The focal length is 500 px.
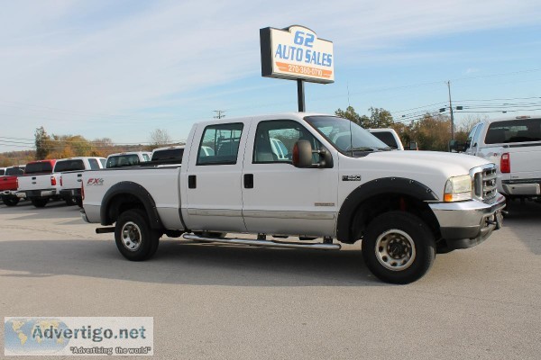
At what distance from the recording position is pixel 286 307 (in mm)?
5152

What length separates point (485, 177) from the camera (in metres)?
5.93

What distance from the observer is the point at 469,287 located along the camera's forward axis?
18.0 ft

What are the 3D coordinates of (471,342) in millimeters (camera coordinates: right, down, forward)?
(1625, 1318, 4039)

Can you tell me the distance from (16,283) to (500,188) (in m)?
8.57

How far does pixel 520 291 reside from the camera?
17.3 ft

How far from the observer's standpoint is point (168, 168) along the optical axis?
742 centimetres

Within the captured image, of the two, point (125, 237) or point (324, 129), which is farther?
point (125, 237)

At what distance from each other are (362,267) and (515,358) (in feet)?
9.93

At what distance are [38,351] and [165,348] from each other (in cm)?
114

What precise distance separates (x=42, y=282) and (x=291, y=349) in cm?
418

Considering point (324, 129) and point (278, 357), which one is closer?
point (278, 357)

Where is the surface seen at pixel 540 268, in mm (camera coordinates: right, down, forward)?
(3334, 1096, 6156)

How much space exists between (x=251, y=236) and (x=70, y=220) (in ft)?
25.6

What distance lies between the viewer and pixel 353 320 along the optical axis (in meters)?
4.66

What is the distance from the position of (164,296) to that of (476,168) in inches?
153

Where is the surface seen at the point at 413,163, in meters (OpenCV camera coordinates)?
(1.60, -0.19, 5.59)

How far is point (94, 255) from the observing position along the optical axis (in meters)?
8.65

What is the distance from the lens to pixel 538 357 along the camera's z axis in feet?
12.1

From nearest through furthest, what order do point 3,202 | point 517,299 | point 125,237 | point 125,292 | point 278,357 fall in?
point 278,357, point 517,299, point 125,292, point 125,237, point 3,202

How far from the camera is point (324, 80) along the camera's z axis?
74.4ft

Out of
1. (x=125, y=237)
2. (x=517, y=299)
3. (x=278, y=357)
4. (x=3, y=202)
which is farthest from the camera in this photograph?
(x=3, y=202)

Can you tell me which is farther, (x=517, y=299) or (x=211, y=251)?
(x=211, y=251)
